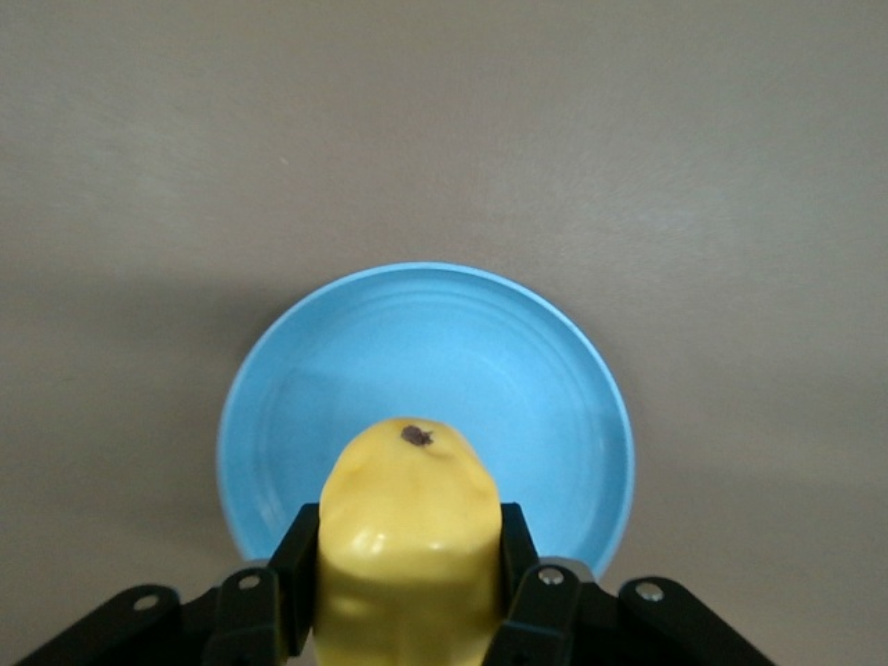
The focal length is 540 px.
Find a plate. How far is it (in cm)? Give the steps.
Location: (448, 343)
Edge pixels: (225, 404), (629, 425)
Span in pixels = √((629 − 225)² + (425 − 404)²) = 405 px
True span ≈ 18.9 cm
Depth = focal length × true span / span in pixels = 540 × 18.9 / 405 = 25.2 cm
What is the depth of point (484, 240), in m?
0.262
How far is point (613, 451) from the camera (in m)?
0.251
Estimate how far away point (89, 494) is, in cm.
28.4
